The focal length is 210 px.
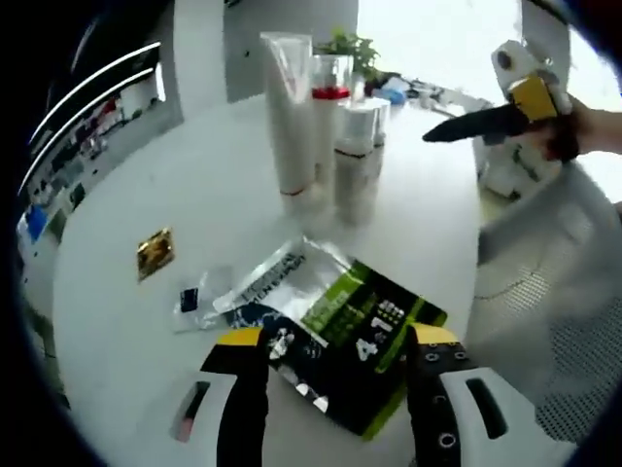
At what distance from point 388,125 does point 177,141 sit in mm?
657

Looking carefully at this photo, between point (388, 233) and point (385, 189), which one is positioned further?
point (385, 189)

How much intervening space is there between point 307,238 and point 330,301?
0.231 ft

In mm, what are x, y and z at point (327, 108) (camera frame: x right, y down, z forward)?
(-3, -122, 166)

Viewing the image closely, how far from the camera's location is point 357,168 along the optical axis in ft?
0.527

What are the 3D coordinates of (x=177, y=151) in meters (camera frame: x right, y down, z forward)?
(-0.422, -0.242, 0.414)

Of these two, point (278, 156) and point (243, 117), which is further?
point (243, 117)

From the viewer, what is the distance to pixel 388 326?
140mm

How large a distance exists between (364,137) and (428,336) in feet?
0.458

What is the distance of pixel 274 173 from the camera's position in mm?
287

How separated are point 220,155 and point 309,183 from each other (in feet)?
0.908

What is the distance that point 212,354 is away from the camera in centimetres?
7.3

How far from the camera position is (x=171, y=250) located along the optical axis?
18.8 centimetres

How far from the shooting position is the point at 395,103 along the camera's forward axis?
2.318 feet

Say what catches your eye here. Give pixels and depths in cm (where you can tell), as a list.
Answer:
- red collar (330,93): 16.0 cm
- white tube (285,115): 13.8 cm
- gold sachet (155,251): 18.6 cm
- round white table (146,175)
- dark square (192,300): 15.1 cm

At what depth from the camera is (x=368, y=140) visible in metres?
0.147

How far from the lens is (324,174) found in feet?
0.724

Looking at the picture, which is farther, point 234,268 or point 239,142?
point 239,142
